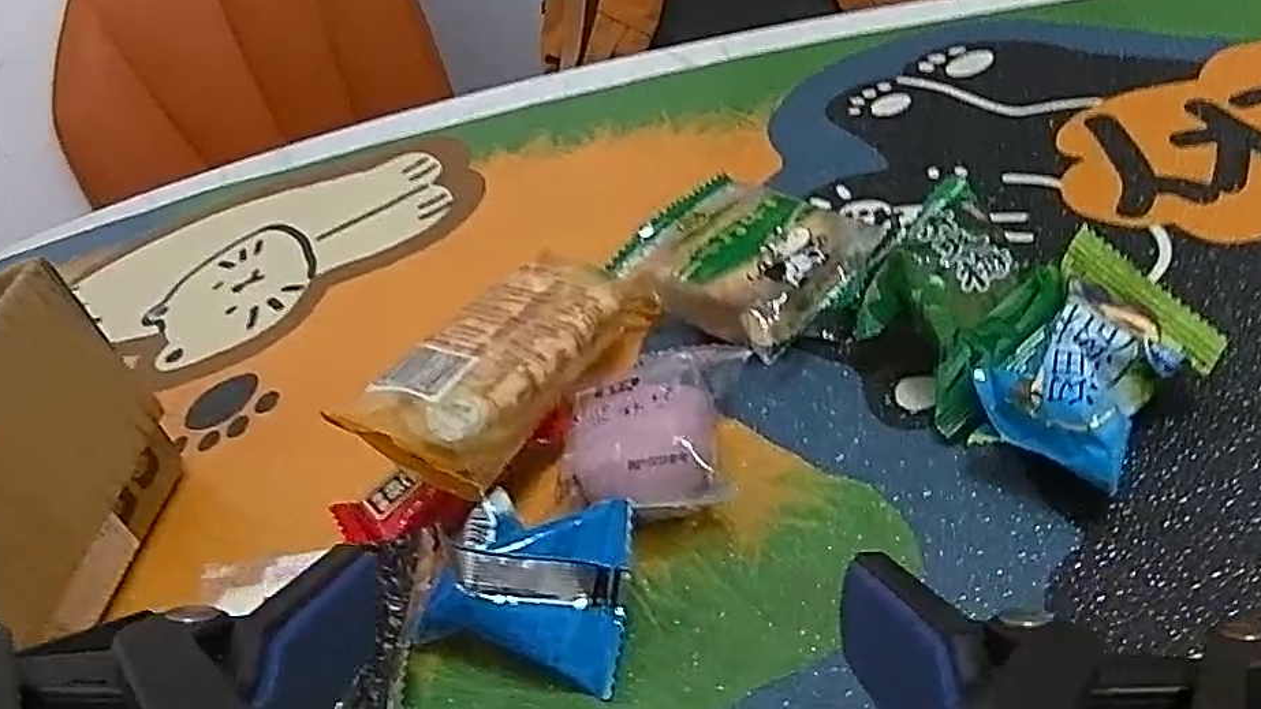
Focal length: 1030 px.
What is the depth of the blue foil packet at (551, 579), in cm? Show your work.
Physical size ≈ 3.9 cm
Opposite edges: (452, 546), (619, 602)
Size in the image = √((619 − 452)² + (602 − 546)²) = 176 px
Depth = focal length × physical size ÷ size in the image = 1030 × 3.9 ÷ 176 = 22.8 cm
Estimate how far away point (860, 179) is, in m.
0.34
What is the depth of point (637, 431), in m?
0.24
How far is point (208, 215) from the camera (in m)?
0.58
